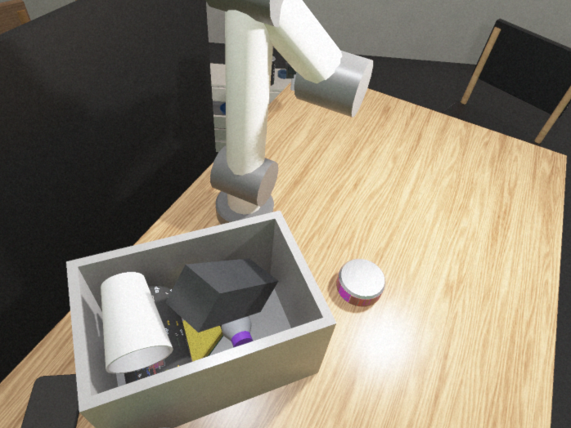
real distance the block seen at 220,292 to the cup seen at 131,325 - 4.2in
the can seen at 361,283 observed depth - 28.5in
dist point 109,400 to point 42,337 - 35.8in
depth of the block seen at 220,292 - 19.6in
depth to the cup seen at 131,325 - 19.0in
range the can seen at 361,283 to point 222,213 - 11.5in
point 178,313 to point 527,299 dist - 25.1in
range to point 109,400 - 17.4in
